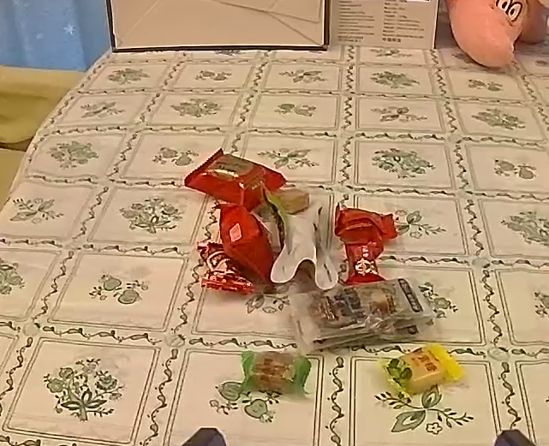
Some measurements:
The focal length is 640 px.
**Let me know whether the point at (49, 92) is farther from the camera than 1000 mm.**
yep

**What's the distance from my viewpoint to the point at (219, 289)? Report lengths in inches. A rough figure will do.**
17 in

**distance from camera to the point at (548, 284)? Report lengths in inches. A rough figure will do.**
16 in

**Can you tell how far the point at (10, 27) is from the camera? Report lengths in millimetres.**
1325 mm

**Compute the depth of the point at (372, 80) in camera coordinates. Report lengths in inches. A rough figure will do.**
27 in

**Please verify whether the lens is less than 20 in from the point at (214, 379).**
yep

